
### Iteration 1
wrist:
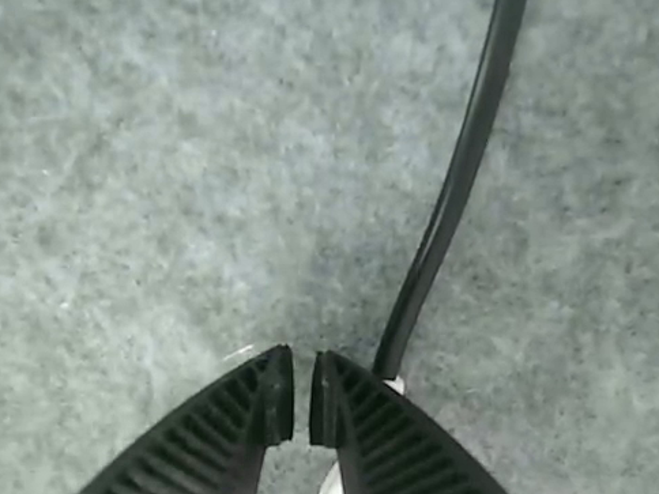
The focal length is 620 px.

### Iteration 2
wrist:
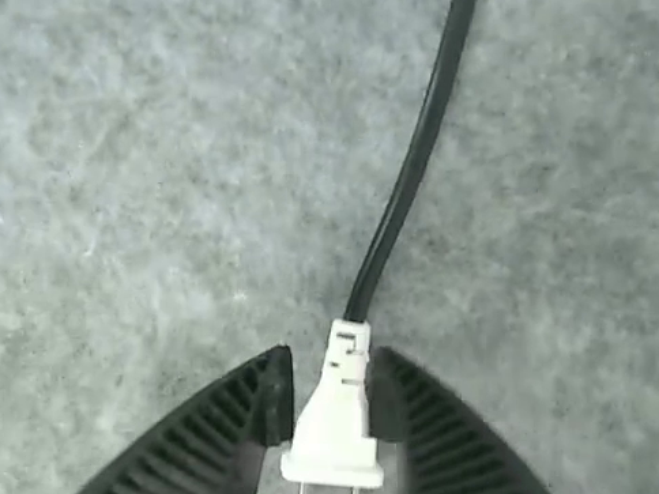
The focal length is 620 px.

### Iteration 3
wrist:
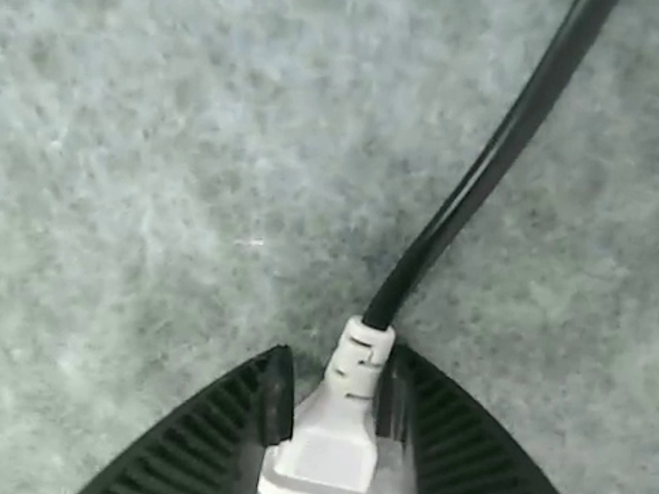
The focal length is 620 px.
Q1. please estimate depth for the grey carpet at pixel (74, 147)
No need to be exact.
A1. ~11 centimetres

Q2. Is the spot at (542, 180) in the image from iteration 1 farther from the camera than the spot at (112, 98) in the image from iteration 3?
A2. yes

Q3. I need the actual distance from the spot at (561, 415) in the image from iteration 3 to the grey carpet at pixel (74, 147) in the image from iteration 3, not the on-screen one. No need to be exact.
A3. ~11 centimetres

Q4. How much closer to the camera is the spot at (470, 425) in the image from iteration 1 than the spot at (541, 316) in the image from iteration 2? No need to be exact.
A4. 3 centimetres

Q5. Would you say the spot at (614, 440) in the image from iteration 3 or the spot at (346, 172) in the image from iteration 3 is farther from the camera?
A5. the spot at (614, 440) in the image from iteration 3

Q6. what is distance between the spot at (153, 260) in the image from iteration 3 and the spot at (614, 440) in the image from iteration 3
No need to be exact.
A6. ~10 centimetres

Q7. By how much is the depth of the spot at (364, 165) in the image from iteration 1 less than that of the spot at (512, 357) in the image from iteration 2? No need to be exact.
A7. 4 centimetres

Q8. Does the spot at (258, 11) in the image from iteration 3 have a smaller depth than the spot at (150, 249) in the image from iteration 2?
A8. yes

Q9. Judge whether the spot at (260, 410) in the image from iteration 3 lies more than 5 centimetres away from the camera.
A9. yes

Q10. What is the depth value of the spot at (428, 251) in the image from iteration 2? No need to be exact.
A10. ~15 centimetres

